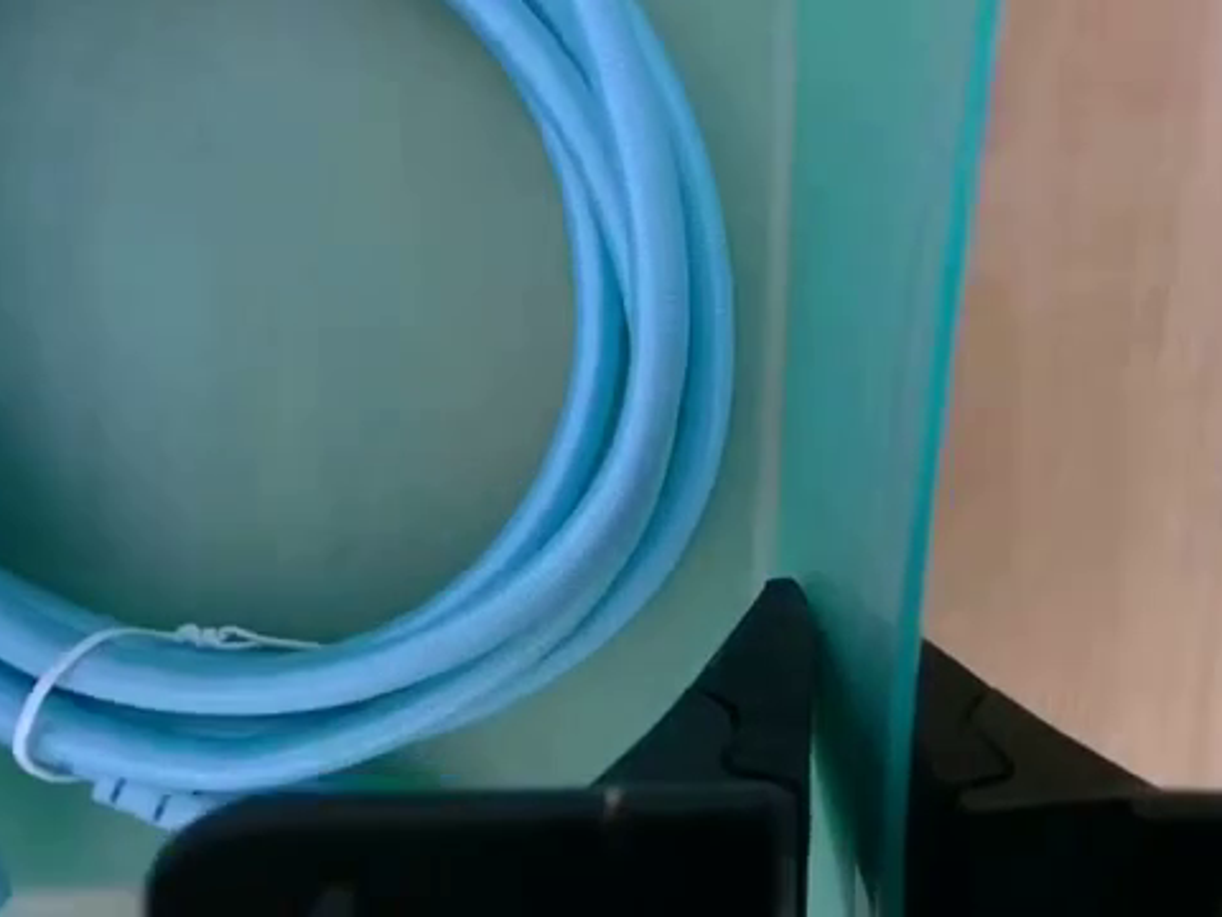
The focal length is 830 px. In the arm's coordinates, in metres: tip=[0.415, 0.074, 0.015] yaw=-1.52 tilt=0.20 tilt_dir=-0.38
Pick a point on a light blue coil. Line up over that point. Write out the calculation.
Light blue coil: pixel (184, 722)
Spot straight below the gripper: (789, 574)
Gap right in the image ~ -0.085 m
Gap up in the image ~ -0.016 m
Image right, in the arm's axes = (cos(yaw), sin(yaw)) = (cos(-1.52), sin(-1.52)) = (0.051, -0.999)
Image up, in the arm's axes = (-sin(yaw), cos(yaw)) = (0.999, 0.051)
Move = gap right * image right + gap up * image up = -0.085 * (0.051, -0.999) + (-0.016) * (0.999, 0.051) = (-0.020, 0.084) m
Goal = tip + move = (0.415, 0.074) + (-0.020, 0.084) = (0.395, 0.158) m
Length of the move = sqrt((-0.020)**2 + 0.084**2) = 0.086 m
Lined up to begin with (within 0.02 m)? 0.086 >= 0.02, so no
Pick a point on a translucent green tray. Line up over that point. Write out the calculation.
Translucent green tray: pixel (243, 301)
Spot straight below the gripper: (789, 574)
Gap right in the image ~ -0.076 m
Gap up in the image ~ 0.041 m
Image right, in the arm's axes = (cos(yaw), sin(yaw)) = (cos(-1.52), sin(-1.52)) = (0.051, -0.999)
Image up, in the arm's axes = (-sin(yaw), cos(yaw)) = (0.999, 0.051)
Move = gap right * image right + gap up * image up = -0.076 * (0.051, -0.999) + 0.041 * (0.999, 0.051) = (0.037, 0.078) m
Goal = tip + move = (0.415, 0.074) + (0.037, 0.078) = (0.452, 0.152) m
Length of the move = sqrt(0.037**2 + 0.078**2) = 0.086 m
Lined up to begin with (within 0.02 m)? 0.086 >= 0.02, so no
